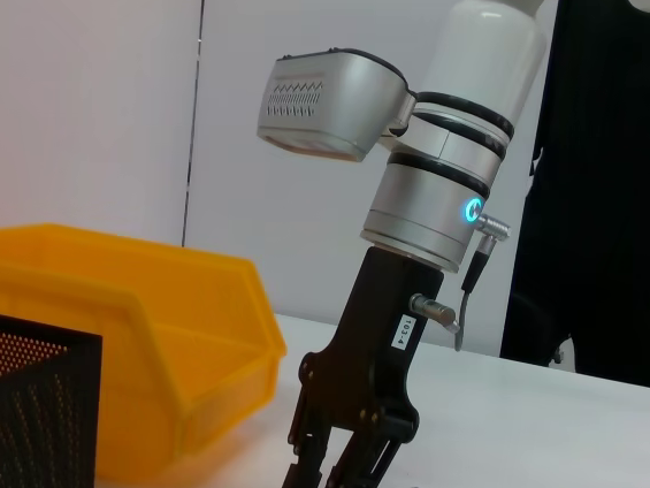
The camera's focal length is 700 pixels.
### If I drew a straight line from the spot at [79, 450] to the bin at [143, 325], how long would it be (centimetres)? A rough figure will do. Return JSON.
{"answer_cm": 8}

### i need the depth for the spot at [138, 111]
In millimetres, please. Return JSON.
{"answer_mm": 754}

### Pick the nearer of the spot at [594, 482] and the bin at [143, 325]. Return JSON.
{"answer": "bin at [143, 325]"}

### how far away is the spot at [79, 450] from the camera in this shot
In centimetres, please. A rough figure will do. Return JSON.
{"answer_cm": 32}

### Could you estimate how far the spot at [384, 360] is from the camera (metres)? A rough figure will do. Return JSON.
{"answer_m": 0.33}

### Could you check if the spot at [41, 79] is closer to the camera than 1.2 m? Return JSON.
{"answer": true}

